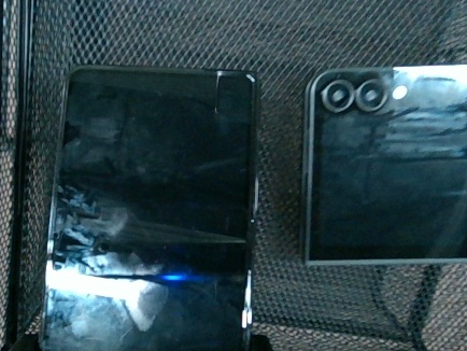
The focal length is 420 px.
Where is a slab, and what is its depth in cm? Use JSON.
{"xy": [147, 263], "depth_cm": 13.8}
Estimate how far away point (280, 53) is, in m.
0.188
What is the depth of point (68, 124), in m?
0.144
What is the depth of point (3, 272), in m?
0.193
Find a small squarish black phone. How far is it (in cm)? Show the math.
Pixel: (393, 166)
Edge pixels: (398, 67), (398, 264)
Span in the image = 264 − 67 = 197 px
Real span ≈ 8.2 cm
Distance = focal length × real span / span in the image = 420 × 8.2 / 197 = 17.5 cm
